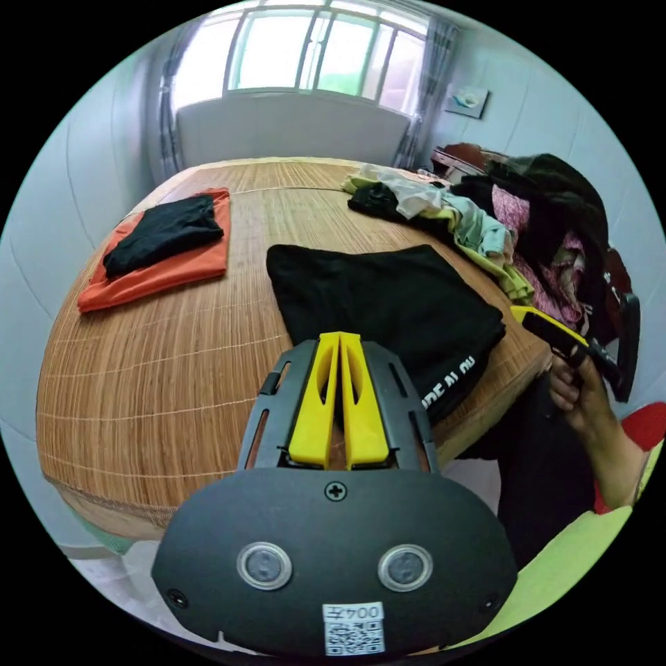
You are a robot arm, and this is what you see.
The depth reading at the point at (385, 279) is 295mm.
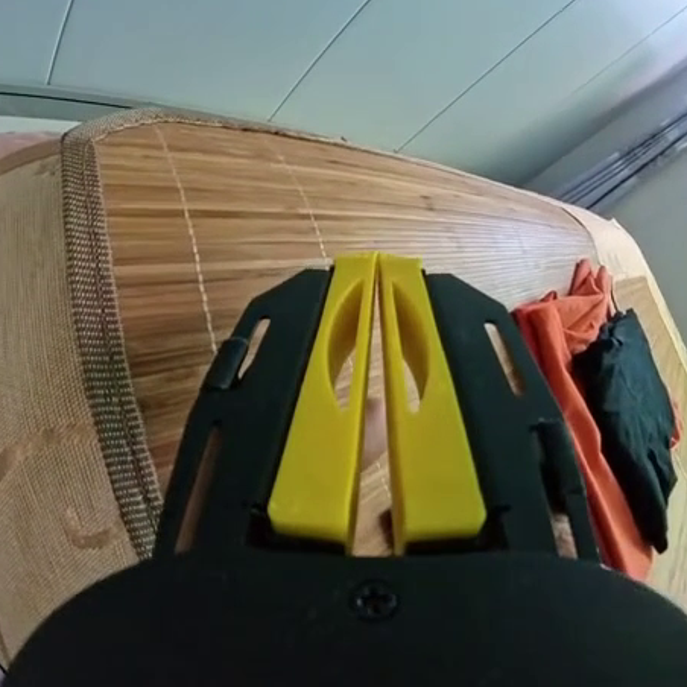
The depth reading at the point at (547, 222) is 497mm.
